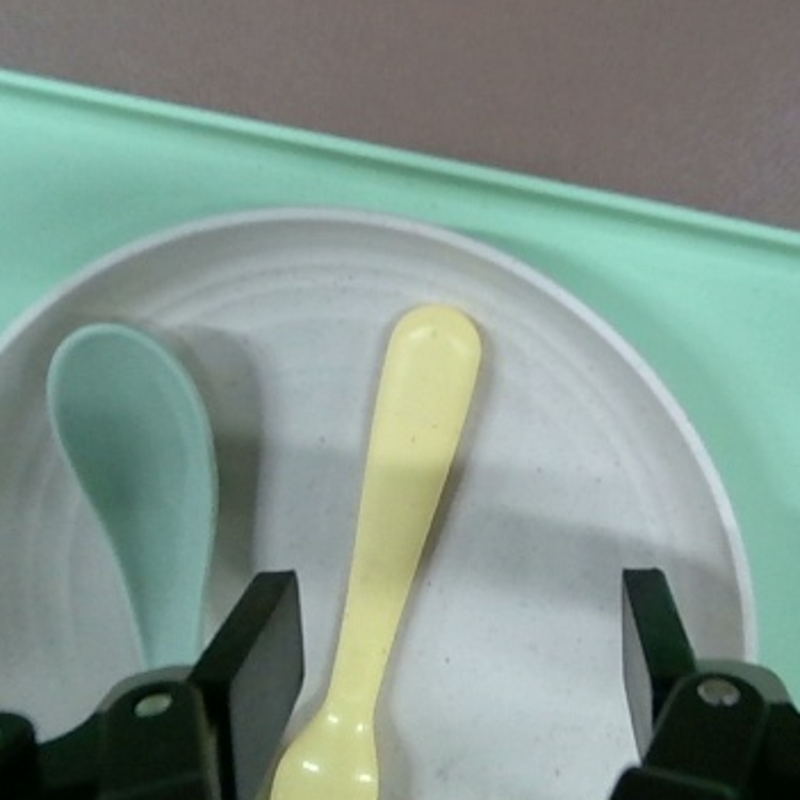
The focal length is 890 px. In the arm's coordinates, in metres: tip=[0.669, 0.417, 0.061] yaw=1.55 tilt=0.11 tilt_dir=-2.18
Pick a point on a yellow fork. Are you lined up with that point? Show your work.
Yellow fork: pixel (406, 491)
Where the gripper would land: (492, 519)
Error right in the image ≈ -0.019 m
Error up in the image ≈ 0.009 m
Image right, in the arm's axes = (cos(yaw), sin(yaw)) = (cos(1.55), sin(1.55)) = (0.021, 1.000)
Image up, in the arm's axes = (-sin(yaw), cos(yaw)) = (-1.000, 0.021)
Move = error right × image right + error up × image up = -0.019 × (0.021, 1.000) + 0.009 × (-1.000, 0.021) = (-0.009, -0.019) m
New position = tip + move = (0.669, 0.417) + (-0.009, -0.019) = (0.660, 0.398) m
Length of the move = √((-0.009)² + (-0.019)²) = 0.021 m
Lined up (within 0.02 m)? 0.021 ≥ 0.02, so no
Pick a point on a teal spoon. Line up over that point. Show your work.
Teal spoon: pixel (135, 447)
Where the gripper would land: (492, 519)
Error right in the image ≈ -0.081 m
Error up in the image ≈ 0.020 m
Image right, in the arm's axes = (cos(yaw), sin(yaw)) = (cos(1.55), sin(1.55)) = (0.021, 1.000)
Image up, in the arm's axes = (-sin(yaw), cos(yaw)) = (-1.000, 0.021)
Move = error right × image right + error up × image up = -0.081 × (0.021, 1.000) + 0.020 × (-1.000, 0.021) = (-0.022, -0.081) m
New position = tip + move = (0.669, 0.417) + (-0.022, -0.081) = (0.647, 0.336) m
Length of the move = √((-0.022)² + (-0.081)²) = 0.084 m
Already lined up (within 0.02 m)? 0.084 ≥ 0.02, so no
